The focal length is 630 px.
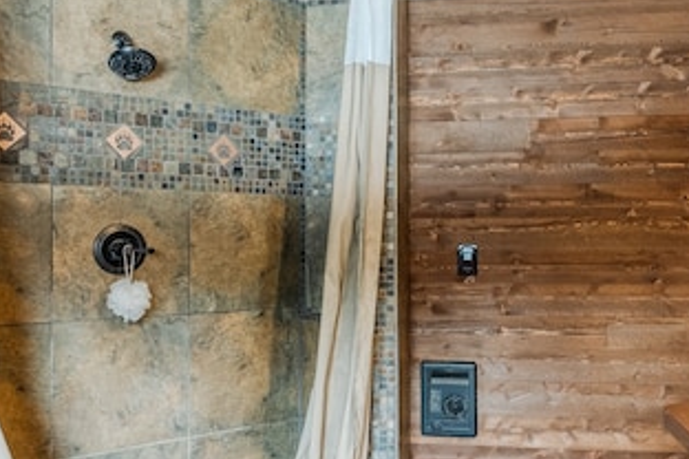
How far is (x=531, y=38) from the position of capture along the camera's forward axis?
2472 mm

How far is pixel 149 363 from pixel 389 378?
818mm

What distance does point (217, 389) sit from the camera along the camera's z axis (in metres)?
2.20

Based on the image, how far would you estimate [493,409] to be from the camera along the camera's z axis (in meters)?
2.47

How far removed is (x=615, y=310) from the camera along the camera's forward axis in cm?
240

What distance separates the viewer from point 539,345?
245 centimetres

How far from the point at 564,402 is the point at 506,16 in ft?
5.03

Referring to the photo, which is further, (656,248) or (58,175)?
(656,248)

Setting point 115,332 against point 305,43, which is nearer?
point 115,332

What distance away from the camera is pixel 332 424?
6.76 feet

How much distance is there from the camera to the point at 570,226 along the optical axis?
95.8 inches

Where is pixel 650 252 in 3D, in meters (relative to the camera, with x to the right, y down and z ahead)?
(1.18, 0.09, 2.38)

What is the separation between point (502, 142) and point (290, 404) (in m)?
1.30

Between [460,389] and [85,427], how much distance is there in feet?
4.46

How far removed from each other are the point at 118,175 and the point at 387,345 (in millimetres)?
1064

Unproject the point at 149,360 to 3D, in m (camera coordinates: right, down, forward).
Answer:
(-0.64, 0.43, 2.09)

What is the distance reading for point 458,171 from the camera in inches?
98.8

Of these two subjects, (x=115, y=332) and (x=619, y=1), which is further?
(x=619, y=1)

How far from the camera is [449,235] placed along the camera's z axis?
251 cm

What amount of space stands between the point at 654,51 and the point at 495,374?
139cm

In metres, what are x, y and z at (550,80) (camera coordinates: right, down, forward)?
(0.81, -0.58, 2.46)
